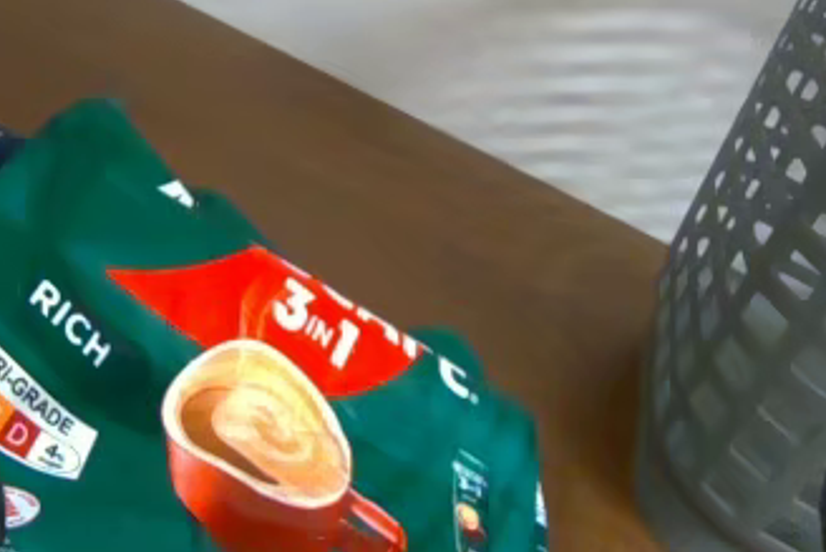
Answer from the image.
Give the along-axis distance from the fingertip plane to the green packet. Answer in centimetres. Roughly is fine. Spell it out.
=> nine centimetres
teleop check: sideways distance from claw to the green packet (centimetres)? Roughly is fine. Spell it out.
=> left five centimetres
